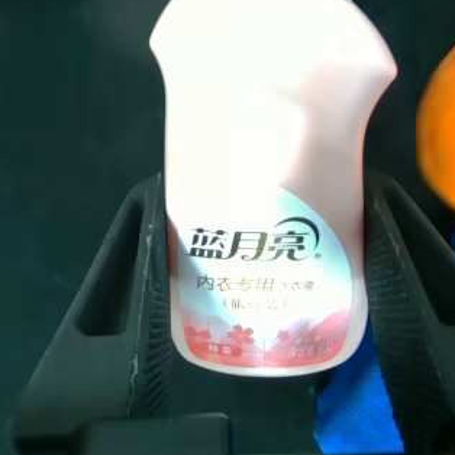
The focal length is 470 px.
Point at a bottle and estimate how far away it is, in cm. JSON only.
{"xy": [274, 57], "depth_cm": 8.7}
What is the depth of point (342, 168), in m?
0.097
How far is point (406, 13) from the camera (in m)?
0.169
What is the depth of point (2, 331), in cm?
20.1
